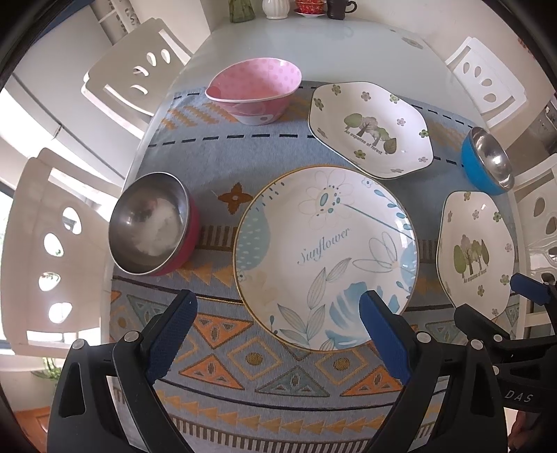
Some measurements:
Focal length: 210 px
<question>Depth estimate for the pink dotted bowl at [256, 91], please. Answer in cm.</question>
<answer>30.1 centimeters</answer>
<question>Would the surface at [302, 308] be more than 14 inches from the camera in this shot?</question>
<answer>Nope</answer>
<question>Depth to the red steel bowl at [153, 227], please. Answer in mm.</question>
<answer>233 millimeters</answer>
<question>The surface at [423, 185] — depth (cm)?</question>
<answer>24.7 centimeters</answer>
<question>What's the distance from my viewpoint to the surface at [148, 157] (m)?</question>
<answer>0.299 meters</answer>
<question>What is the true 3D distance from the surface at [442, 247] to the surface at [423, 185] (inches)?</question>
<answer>3.9 inches</answer>
